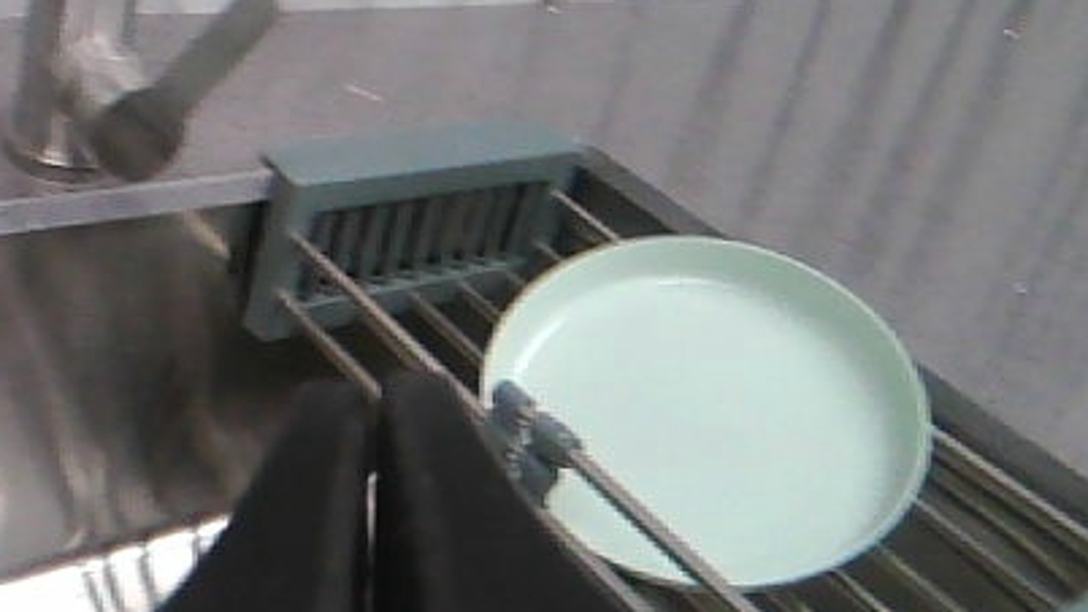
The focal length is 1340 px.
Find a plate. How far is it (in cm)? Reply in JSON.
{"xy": [713, 369], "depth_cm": 60.6}
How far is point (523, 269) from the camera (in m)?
0.730
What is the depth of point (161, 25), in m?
0.727
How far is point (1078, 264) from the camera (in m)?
0.740
